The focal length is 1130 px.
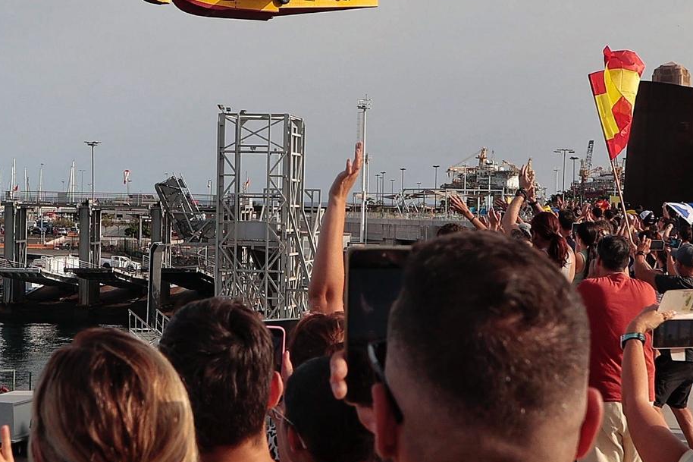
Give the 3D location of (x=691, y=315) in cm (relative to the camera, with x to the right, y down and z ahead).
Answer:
(138, 34, 467)

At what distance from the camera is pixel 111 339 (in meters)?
2.28

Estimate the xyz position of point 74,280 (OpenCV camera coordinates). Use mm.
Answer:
(-16488, 2985, 67370)

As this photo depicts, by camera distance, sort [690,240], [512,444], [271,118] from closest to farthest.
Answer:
[512,444]
[690,240]
[271,118]

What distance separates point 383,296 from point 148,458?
2.63ft

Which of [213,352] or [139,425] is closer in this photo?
[139,425]

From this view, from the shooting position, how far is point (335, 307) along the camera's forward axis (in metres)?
5.07

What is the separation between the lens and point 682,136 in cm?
4761

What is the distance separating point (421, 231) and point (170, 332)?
53661 mm

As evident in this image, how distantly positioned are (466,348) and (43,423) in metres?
1.03

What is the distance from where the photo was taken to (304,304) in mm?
38956

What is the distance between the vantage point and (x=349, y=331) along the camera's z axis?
256cm

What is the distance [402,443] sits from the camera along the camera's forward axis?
60.2 inches

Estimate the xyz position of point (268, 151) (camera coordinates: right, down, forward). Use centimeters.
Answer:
(-254, -256, 3631)

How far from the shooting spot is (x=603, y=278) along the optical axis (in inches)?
259

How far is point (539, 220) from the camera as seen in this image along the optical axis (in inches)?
282

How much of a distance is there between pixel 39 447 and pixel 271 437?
335 centimetres

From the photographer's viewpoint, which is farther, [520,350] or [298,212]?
[298,212]

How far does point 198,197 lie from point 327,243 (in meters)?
66.1

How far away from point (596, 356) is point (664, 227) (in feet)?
45.6

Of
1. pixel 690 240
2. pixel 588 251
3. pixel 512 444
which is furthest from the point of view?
pixel 690 240

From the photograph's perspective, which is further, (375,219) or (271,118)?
(375,219)

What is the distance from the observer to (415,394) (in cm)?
152
